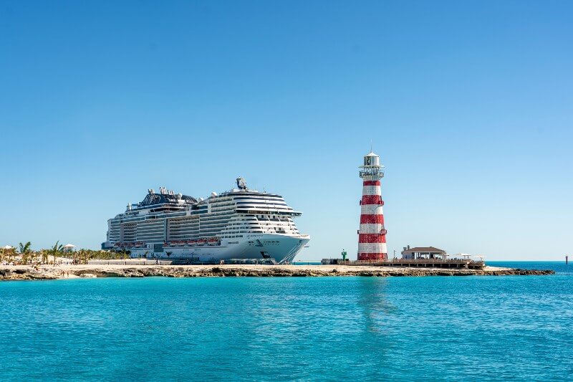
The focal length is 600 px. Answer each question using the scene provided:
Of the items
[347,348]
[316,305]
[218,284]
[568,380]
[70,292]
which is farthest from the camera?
[218,284]

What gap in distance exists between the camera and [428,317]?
4112cm

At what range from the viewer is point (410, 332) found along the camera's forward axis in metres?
34.2

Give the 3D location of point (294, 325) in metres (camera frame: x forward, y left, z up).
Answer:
(36.56, -0.50, -8.24)

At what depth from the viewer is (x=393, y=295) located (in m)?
58.5

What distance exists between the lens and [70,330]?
113 ft

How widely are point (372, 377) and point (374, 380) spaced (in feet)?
1.85

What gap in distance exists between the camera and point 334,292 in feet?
202

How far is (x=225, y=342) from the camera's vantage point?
30453mm

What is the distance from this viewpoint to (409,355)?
1082 inches

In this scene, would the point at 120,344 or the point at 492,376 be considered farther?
the point at 120,344

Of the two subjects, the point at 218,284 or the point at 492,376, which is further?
the point at 218,284

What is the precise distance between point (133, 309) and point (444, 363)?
2666 centimetres

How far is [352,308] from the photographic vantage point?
46.2m

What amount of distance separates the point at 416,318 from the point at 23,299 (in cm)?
3443

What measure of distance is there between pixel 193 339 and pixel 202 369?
22.9 feet

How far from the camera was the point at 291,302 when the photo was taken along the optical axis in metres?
50.4

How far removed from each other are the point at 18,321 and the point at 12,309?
7019mm

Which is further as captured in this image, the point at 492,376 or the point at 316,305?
the point at 316,305

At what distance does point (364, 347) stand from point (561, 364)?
879cm

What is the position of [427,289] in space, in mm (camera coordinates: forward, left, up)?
(68938, -16315, -11317)

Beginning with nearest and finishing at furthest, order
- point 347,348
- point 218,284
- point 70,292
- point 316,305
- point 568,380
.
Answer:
point 568,380, point 347,348, point 316,305, point 70,292, point 218,284

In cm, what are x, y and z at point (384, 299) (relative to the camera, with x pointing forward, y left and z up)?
(5359, -883, -976)
